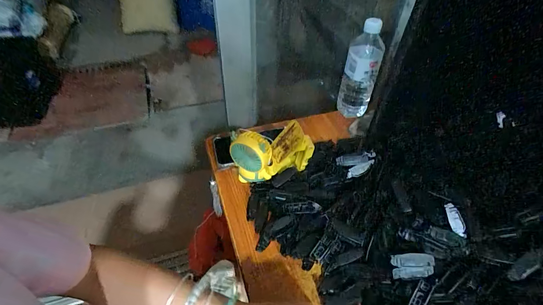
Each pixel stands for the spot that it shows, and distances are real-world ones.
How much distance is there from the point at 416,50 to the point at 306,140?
0.893 ft

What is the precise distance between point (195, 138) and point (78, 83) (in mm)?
889

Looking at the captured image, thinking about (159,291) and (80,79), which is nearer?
(159,291)

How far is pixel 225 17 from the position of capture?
50.6 centimetres

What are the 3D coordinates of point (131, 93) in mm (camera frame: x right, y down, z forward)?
(-830, -351, 1677)

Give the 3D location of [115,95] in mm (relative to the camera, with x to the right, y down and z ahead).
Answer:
(-928, -338, 1679)

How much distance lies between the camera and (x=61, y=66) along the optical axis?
1.807 m

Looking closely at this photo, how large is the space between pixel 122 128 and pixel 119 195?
526 millimetres

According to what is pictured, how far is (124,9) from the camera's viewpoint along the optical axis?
2.074 metres

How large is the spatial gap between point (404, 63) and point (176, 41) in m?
1.804

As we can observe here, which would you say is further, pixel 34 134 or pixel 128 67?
pixel 128 67

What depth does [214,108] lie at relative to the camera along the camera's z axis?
159.6cm

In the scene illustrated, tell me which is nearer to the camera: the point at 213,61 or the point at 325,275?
the point at 325,275

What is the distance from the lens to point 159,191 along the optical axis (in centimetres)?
124.0

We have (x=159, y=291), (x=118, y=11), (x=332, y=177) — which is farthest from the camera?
(x=118, y=11)

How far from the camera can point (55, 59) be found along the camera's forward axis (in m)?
1.802

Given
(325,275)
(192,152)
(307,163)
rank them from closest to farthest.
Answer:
(325,275), (307,163), (192,152)

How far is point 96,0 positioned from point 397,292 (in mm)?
2577

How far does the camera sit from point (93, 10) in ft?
6.877

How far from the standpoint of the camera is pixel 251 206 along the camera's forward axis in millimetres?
474

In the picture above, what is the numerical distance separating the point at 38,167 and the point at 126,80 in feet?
2.179

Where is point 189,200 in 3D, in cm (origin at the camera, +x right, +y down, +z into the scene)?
(-35.4, 20.7, 122.9)

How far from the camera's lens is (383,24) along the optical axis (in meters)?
0.533
